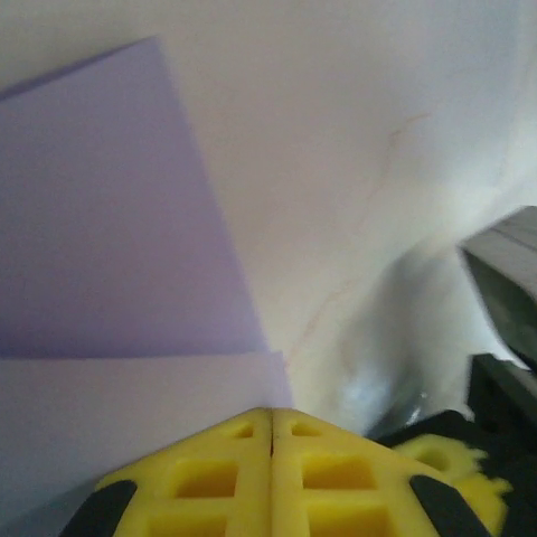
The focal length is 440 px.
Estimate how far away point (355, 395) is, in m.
0.147
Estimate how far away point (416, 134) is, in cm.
13.8
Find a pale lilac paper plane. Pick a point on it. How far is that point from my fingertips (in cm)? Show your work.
Where the fingertips would meet: at (273, 431), depth ≈ 9.4 cm
Pale lilac paper plane: at (67, 234), depth ≈ 6.7 cm
Forward = object depth - fingertip depth = 6.7 - 9.4 = -2.7 cm
Right of the fingertips ≈ -3.2 cm
Down from the fingertips ≈ -4.0 cm
Distance = sqrt(forward^2 + right^2 + down^2) = sqrt((-2.7)^2 + (-3.2)^2 + (-4.0)^2) = 5.8 cm
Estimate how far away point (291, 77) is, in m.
0.093
